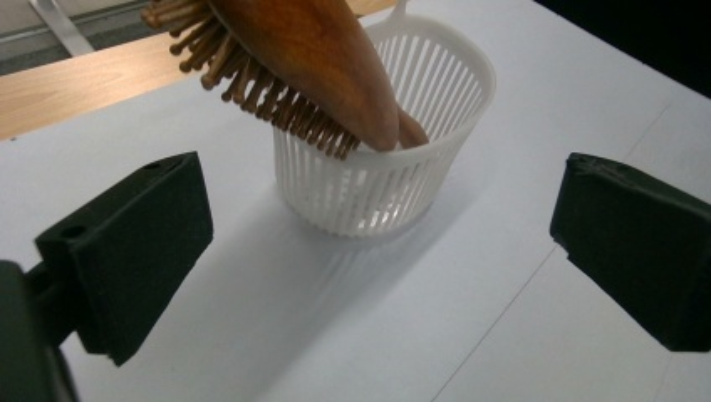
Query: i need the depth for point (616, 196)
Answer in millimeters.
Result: 73 millimeters.
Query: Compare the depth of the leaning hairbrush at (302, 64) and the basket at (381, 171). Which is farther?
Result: The basket.
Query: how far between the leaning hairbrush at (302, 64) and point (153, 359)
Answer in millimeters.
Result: 173 millimeters.
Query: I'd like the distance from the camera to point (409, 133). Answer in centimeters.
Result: 23.4 centimeters.
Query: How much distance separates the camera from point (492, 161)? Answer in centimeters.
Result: 30.9 centimeters.
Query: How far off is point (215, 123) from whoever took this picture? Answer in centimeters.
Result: 28.3 centimeters.
